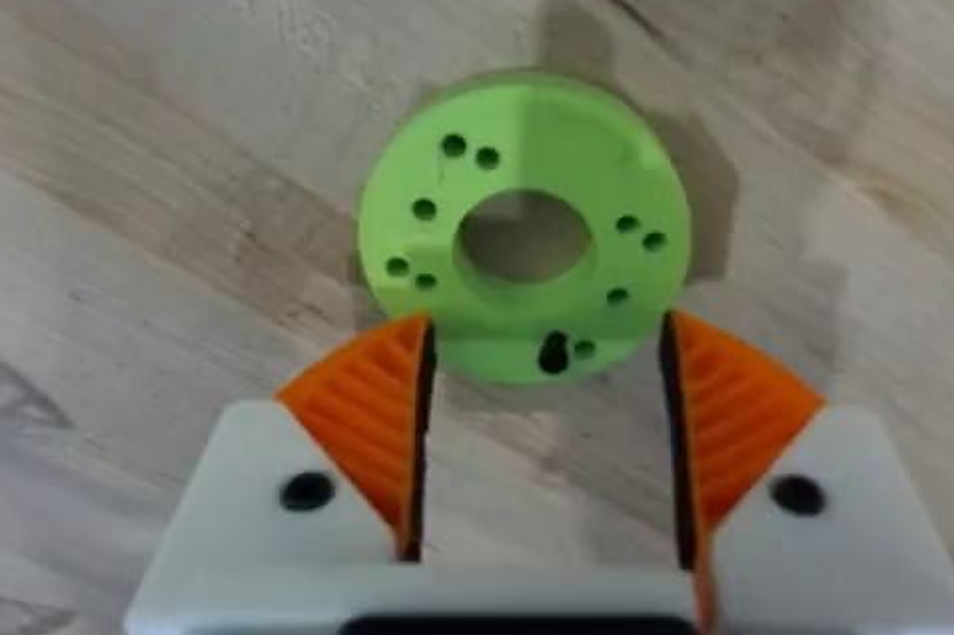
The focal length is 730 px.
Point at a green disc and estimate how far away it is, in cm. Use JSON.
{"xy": [523, 132], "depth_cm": 17.7}
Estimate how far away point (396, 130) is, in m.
0.20
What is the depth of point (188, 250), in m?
0.22
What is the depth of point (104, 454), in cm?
25.7
